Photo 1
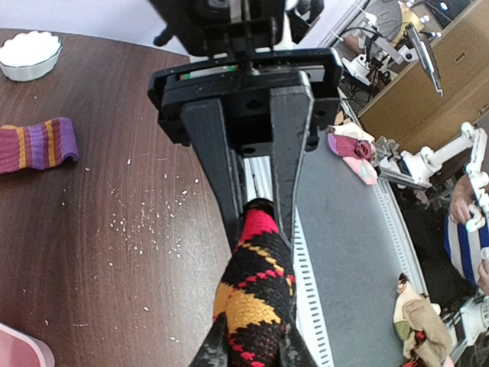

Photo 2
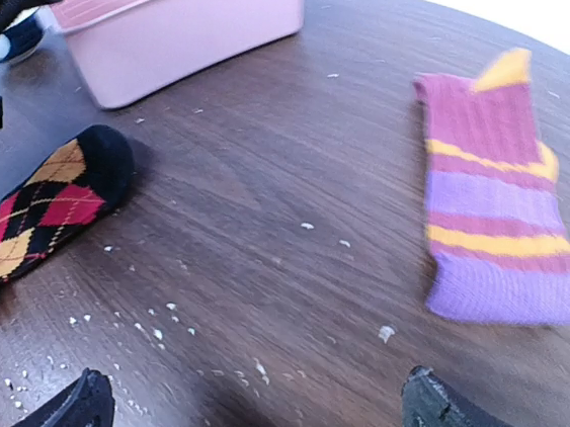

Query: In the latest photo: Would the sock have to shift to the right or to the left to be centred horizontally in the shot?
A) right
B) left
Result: B
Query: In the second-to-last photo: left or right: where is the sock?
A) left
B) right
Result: A
